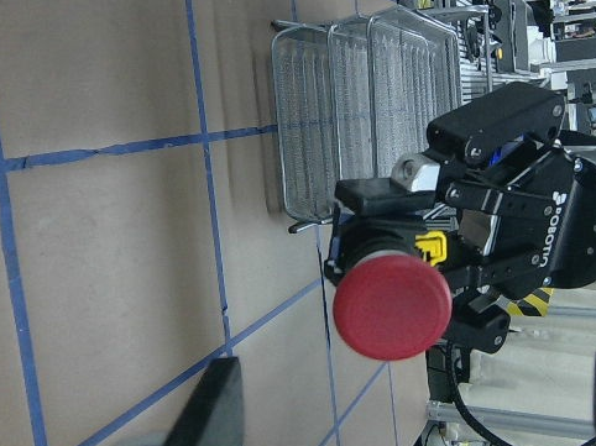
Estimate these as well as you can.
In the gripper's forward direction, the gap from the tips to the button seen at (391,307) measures 5.5 centimeters.
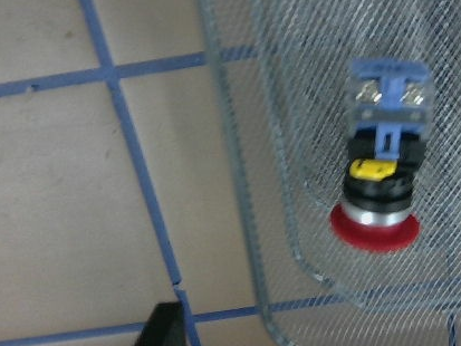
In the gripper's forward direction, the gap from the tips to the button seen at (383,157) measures 13.4 centimeters.
